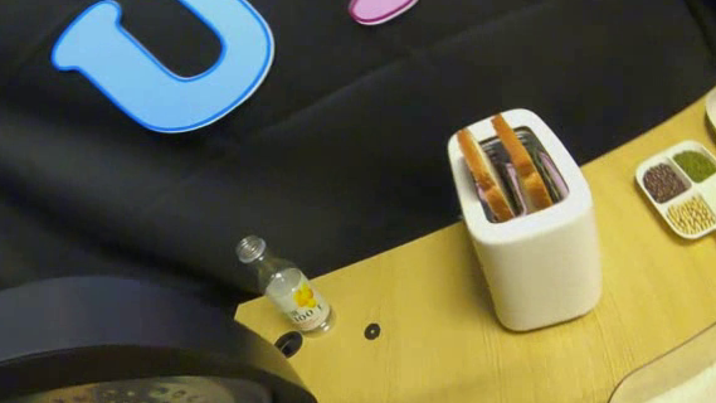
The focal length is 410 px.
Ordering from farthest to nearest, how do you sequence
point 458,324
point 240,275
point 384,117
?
1. point 240,275
2. point 384,117
3. point 458,324

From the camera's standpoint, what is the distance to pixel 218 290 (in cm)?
73.9

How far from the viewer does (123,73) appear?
0.500 metres

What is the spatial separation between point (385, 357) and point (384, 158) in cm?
32.7

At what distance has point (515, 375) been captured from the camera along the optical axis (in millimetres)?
375

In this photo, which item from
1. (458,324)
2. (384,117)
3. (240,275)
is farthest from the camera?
(240,275)

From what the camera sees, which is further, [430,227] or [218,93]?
[430,227]

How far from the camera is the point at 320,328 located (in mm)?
584

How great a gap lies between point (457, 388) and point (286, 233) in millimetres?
418

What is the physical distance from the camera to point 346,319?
1.946 feet

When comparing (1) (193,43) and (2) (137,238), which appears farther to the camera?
(2) (137,238)

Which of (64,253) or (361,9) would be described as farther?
(64,253)

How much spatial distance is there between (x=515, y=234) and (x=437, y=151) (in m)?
0.317

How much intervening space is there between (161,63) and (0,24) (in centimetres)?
32.7

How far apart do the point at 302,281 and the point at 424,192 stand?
278 mm

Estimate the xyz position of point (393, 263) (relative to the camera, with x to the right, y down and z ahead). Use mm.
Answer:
(60, 109, 649)

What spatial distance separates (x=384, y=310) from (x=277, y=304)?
156 mm

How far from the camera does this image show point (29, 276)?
594 mm

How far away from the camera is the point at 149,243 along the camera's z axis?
655 millimetres

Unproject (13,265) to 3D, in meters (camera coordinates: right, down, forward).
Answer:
(-0.671, 0.135, 0.576)

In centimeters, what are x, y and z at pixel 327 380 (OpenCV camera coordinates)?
(-2.4, 26.6, 49.5)

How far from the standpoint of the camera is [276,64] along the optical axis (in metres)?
0.538

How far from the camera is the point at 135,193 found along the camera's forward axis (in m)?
0.611
